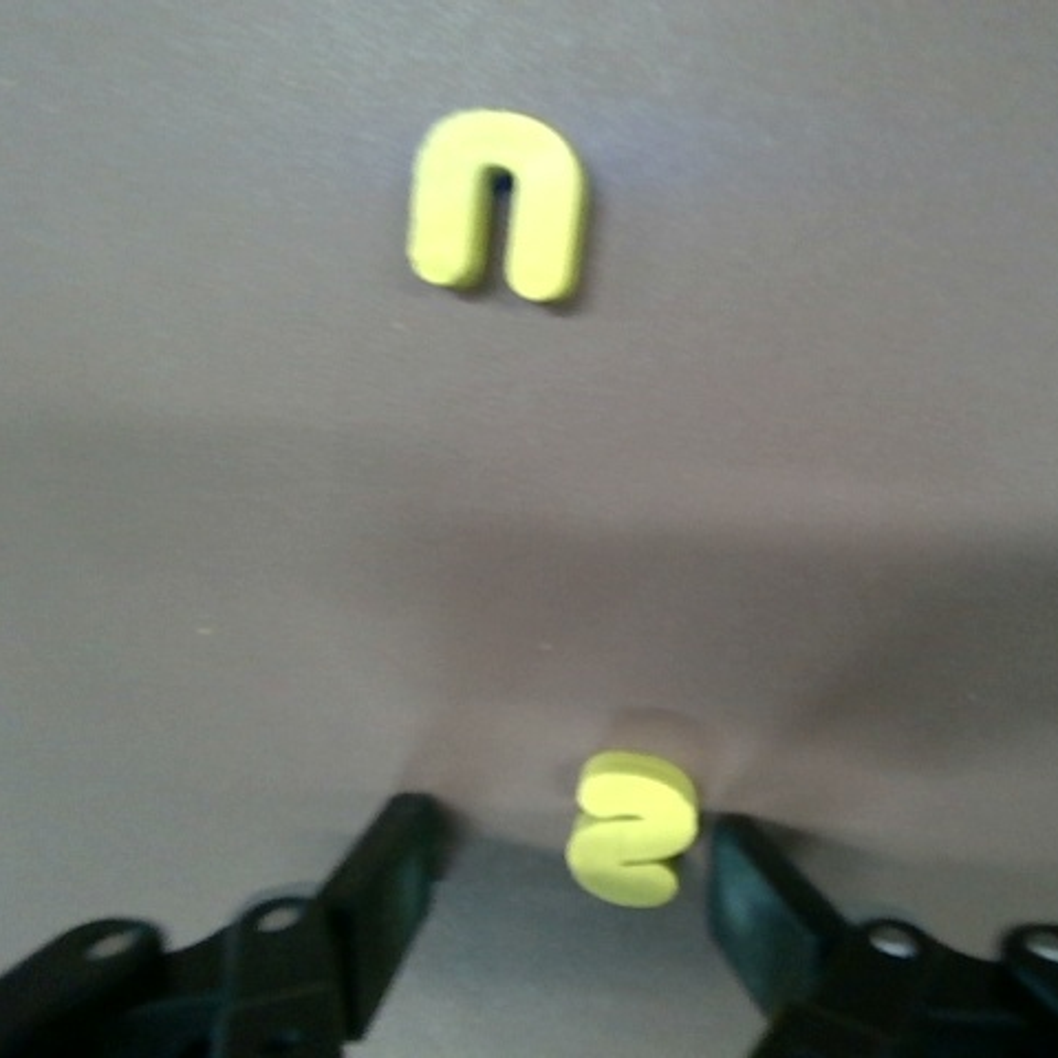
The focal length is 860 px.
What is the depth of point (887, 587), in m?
0.13
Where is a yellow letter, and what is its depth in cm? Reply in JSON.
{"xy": [635, 825], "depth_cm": 13.8}
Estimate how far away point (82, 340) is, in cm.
13.8
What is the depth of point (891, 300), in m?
0.12
